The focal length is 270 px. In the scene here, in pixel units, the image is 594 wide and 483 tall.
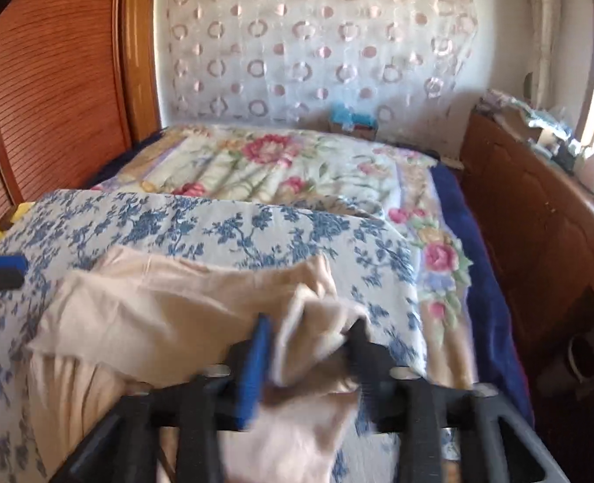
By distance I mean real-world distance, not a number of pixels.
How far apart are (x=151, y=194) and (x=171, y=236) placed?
11.4cm

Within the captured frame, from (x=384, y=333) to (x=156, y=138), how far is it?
132.6cm

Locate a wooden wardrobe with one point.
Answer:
(49, 75)

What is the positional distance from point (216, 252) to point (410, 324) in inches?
7.74

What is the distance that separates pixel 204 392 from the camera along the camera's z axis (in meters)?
0.06

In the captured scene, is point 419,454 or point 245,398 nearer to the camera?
point 419,454

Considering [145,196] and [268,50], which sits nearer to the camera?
[145,196]

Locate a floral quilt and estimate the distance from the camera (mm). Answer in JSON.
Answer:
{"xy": [281, 163], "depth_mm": 991}

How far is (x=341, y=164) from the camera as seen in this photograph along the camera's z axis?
3.384 feet

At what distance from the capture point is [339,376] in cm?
10.8

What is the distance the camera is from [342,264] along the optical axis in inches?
10.22

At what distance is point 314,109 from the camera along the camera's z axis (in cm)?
178.1

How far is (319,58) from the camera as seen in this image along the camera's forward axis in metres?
1.53

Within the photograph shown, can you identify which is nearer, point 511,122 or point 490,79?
point 511,122

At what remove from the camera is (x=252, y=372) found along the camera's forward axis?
0.243ft

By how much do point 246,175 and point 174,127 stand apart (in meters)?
0.69

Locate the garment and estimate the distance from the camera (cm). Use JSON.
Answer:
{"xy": [171, 307], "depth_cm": 16.8}

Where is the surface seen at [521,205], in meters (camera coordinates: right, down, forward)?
(1.102, -0.190, 0.986)

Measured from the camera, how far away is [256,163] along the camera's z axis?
987 millimetres

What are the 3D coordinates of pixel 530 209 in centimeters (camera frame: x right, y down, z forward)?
(109.3, -16.3, 90.9)

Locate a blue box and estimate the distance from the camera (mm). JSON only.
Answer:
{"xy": [353, 119], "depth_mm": 1649}
